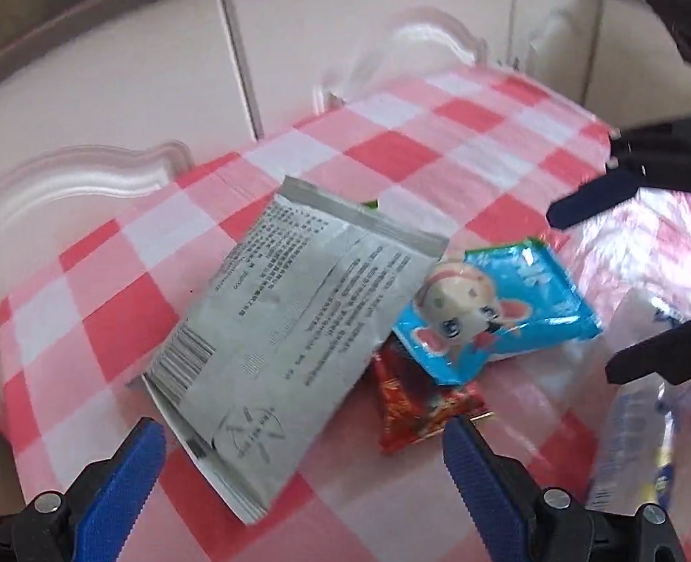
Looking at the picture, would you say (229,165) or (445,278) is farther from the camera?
(229,165)

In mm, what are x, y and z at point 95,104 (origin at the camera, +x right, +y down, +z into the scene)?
(-168, -129, 205)

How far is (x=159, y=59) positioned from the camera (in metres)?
0.217

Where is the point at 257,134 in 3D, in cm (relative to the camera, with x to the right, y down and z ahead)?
(-7.3, -12.9, 31.2)

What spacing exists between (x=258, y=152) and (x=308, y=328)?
7.64 inches

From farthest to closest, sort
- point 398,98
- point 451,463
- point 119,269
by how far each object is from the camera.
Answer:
point 398,98 > point 119,269 > point 451,463

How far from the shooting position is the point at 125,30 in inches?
7.33

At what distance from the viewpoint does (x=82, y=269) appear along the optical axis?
0.227 m

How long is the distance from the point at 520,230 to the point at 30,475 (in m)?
0.330

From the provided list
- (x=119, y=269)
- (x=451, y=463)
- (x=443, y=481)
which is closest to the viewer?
(x=451, y=463)

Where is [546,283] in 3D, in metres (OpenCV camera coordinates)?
(0.108, -0.001, 0.186)

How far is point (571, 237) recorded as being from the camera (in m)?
0.227

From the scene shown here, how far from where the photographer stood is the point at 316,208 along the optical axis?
0.191 m

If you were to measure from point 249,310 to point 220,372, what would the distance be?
0.030m

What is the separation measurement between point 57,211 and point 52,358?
0.116m

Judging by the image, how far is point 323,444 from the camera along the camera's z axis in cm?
15.5

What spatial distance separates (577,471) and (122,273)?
284 mm

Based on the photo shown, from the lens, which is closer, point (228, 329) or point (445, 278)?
point (228, 329)

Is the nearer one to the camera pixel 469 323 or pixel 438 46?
pixel 469 323

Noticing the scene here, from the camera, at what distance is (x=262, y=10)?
240mm

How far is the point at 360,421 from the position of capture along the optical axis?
0.529 feet

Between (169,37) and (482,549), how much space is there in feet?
1.134

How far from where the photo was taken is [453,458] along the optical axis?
0.102 m
